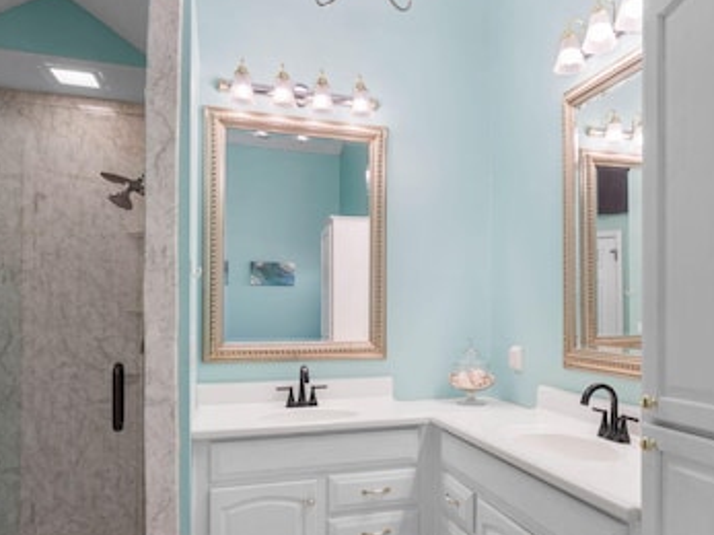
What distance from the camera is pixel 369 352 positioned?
274cm

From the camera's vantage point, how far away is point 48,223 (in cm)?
257

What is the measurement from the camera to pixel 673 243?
1.08m

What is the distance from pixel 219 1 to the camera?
8.98 feet

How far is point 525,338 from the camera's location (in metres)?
2.56

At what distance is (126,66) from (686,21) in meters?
2.21

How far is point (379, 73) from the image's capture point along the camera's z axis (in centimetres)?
287

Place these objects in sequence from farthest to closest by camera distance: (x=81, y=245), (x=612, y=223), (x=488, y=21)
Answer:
(x=488, y=21) > (x=81, y=245) > (x=612, y=223)

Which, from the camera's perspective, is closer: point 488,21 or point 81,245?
point 81,245

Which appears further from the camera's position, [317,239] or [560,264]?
[317,239]

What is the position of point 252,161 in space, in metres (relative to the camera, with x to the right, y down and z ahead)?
(-0.45, -0.46, 2.72)

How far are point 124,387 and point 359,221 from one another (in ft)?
4.06

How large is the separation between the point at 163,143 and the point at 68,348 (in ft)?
4.25

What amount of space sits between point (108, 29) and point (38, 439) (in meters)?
1.82

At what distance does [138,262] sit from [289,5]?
1.41 m

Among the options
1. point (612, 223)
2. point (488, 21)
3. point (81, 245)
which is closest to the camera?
point (612, 223)

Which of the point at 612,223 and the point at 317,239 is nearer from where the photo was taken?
the point at 612,223

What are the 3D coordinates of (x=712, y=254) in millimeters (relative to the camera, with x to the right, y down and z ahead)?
(633, -23, 981)

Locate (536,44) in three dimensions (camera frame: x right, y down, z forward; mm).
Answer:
(798, -969, 2581)

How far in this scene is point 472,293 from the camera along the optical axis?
9.50 feet

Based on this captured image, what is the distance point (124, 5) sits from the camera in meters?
2.23

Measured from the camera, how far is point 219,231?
2641mm

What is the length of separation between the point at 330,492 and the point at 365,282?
3.27 ft
